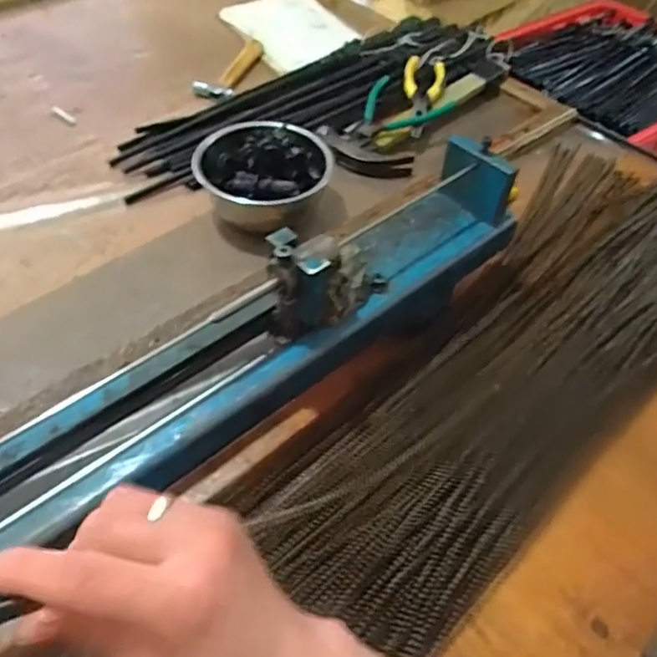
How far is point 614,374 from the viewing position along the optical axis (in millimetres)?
534

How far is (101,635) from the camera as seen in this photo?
217 mm

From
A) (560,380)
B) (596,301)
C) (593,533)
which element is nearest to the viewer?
(593,533)

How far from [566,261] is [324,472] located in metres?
0.37

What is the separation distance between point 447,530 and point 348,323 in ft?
0.56

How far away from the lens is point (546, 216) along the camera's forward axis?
699 millimetres

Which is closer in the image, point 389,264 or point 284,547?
point 284,547

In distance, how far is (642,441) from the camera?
50.6cm

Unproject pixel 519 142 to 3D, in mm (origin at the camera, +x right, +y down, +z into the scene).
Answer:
(253, -247, 784)

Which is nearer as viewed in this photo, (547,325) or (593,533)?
(593,533)

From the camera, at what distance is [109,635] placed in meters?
0.22

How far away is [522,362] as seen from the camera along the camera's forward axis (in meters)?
0.54

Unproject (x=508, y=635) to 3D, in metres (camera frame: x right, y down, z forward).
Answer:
(0.123, 0.209, 0.403)

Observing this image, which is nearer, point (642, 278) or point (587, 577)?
point (587, 577)

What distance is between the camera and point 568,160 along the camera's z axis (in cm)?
77.6

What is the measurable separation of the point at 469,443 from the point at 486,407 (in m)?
0.04

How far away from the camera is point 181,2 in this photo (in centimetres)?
116.6

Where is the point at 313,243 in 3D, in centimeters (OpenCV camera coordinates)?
(-1.2, -6.4, 44.7)

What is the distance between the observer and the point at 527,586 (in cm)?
42.8

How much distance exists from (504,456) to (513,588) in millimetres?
97

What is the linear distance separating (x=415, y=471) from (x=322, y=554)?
0.10m

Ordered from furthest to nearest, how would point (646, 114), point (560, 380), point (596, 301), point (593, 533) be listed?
1. point (646, 114)
2. point (596, 301)
3. point (560, 380)
4. point (593, 533)

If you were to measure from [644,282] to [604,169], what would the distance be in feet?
0.72
